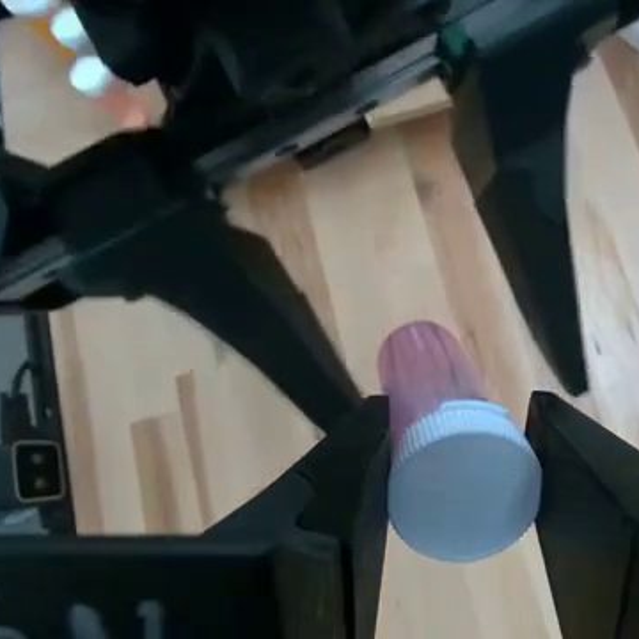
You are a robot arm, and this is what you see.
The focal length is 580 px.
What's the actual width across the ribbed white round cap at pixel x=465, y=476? 0.9 inches
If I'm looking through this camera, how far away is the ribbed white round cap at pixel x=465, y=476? 3.5 inches
